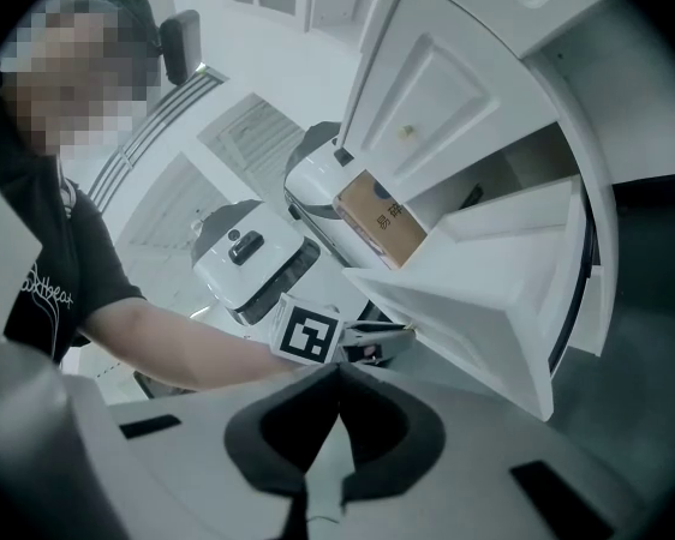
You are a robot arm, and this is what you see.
pixel x=442, y=147 distance to camera (centimetres) = 23.5
measured depth of pixel x=278, y=343 (centimetres) = 20.2
deeper of pixel x=189, y=190 and pixel x=203, y=155 = pixel x=189, y=190
Euclidean distance pixel x=428, y=177 to pixel x=442, y=147 (centimetres) = 7.4
